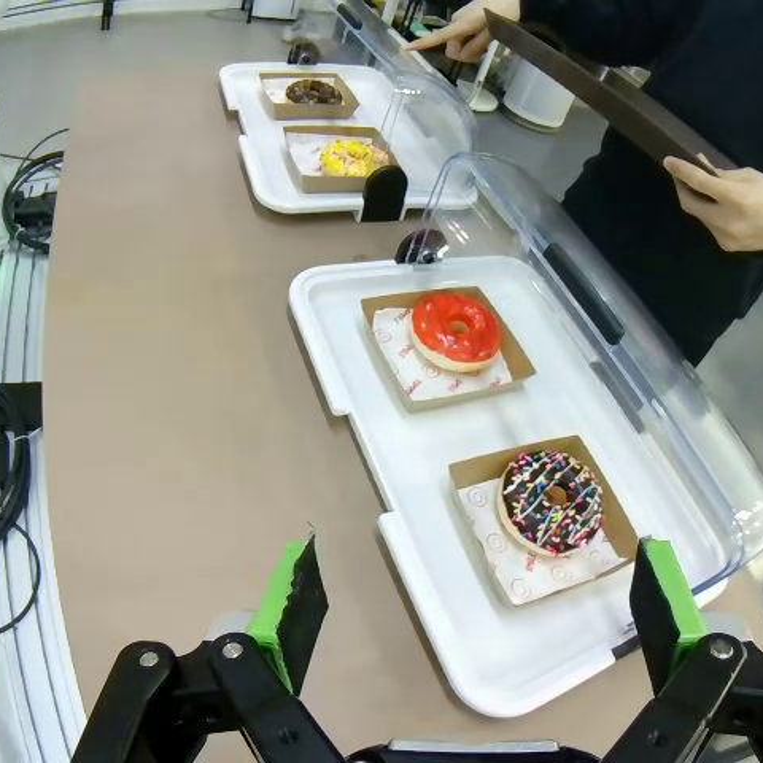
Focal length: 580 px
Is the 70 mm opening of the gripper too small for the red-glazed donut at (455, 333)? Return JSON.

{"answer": true}

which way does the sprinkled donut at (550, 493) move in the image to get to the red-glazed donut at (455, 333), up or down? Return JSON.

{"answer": "up"}

